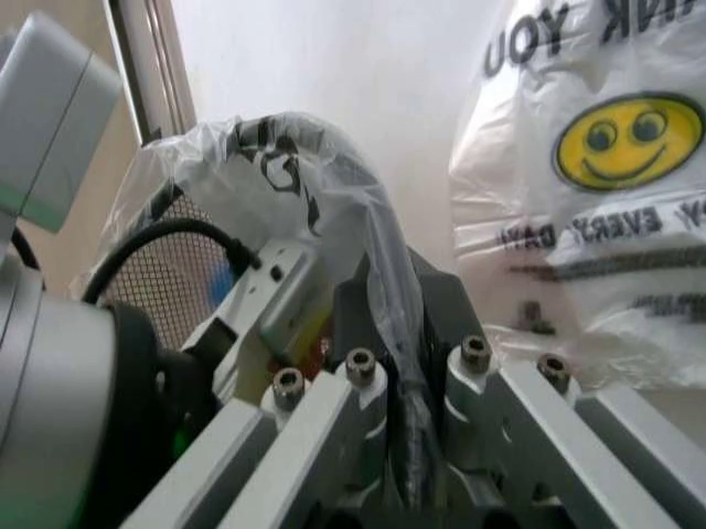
Can you tell how far the garbage bag at pixel column 277, row 165 is from the camera? [inches] A rough figure will do.
Answer: around 6 in
Work out how far the point at column 394, row 348 is from the camera's viewpoint. [inches] A rough figure will do.
Answer: around 4 in
distance from camera to the point at column 149, row 175? [inches] A rough figure will do.
Answer: around 7 in
In terms of distance from the camera, does the point at column 277, row 200 exceed the point at column 459, row 192? Write 1 for yes and 0 for no.
Answer: 0
what is distance of the point at column 483, row 237 to the camera
[inches] A rough figure will do.
Answer: around 15 in
